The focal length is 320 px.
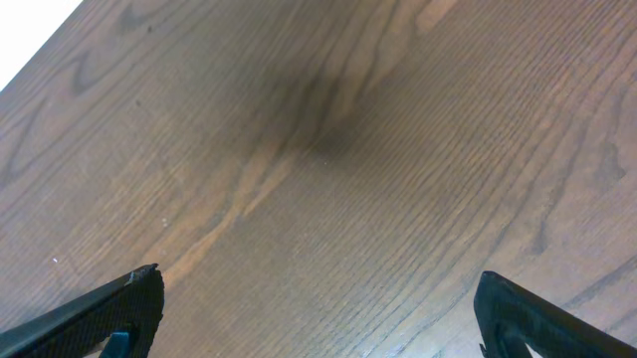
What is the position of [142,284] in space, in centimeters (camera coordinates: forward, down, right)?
(8.6, 2.9, -4.6)

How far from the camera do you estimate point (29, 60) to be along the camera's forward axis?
0.394 m

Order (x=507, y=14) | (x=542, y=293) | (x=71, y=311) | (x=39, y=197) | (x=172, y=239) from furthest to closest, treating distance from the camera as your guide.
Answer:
(x=39, y=197) → (x=172, y=239) → (x=507, y=14) → (x=542, y=293) → (x=71, y=311)

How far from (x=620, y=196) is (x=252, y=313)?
289mm

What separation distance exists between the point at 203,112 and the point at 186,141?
0.033 metres

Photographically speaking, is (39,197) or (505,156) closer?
(505,156)

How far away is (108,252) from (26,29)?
0.926 feet

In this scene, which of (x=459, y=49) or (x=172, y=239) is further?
(x=172, y=239)

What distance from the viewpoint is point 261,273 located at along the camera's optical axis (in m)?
0.277

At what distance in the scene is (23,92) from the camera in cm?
38.7

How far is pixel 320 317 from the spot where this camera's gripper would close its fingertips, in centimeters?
18.1

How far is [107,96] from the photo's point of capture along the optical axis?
354 mm

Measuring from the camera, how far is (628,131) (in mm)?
228

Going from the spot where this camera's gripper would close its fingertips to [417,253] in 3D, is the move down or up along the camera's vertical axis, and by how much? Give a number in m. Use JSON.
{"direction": "down", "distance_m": 0.023}

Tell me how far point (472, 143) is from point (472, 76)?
57 mm

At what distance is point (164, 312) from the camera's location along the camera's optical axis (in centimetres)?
29.3

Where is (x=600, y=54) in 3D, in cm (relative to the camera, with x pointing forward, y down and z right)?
(24.1, -9.3, 21.5)

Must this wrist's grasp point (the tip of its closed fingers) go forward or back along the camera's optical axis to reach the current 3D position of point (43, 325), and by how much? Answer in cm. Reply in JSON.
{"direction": "back", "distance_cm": 3.5}

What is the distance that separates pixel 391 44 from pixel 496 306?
251 millimetres

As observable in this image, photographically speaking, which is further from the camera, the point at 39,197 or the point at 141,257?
the point at 39,197

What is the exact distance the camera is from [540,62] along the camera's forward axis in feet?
0.821

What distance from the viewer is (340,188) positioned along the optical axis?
272mm

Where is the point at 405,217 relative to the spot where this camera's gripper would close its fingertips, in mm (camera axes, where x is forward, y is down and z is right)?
(161, -3, 71)

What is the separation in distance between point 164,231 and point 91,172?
4.58 inches

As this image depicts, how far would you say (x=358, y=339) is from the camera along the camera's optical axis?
0.249 metres

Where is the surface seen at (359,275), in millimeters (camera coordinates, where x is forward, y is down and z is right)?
(256, 78, 35)

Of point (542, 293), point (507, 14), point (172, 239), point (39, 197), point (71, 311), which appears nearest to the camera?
point (71, 311)
